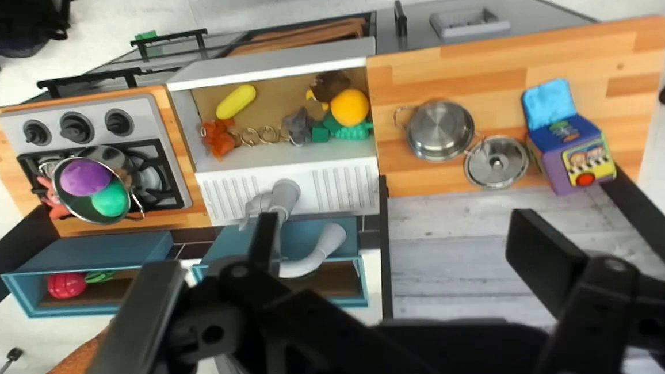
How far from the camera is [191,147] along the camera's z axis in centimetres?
70.1

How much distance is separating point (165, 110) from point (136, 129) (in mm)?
61

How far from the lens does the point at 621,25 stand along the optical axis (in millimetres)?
552

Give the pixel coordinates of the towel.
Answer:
(72, 365)

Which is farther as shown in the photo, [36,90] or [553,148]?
[36,90]

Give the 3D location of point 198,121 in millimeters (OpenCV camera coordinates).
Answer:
(-232, -115, 729)

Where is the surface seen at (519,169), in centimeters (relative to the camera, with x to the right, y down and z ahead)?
(28.8, -2.7, 65.5)

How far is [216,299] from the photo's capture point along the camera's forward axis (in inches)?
4.40

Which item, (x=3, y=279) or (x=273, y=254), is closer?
(x=273, y=254)

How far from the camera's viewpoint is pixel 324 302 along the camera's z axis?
0.091 metres

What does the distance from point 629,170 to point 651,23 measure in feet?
0.700

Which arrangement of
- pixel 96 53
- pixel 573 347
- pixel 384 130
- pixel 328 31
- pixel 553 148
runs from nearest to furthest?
pixel 573 347 < pixel 553 148 < pixel 384 130 < pixel 328 31 < pixel 96 53

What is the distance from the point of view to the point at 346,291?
643mm

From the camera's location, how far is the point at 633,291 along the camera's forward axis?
0.104 metres

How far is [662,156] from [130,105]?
1.342 m

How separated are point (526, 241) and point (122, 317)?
0.128 meters

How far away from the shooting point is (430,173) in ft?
2.224

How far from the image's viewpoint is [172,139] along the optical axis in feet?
2.236
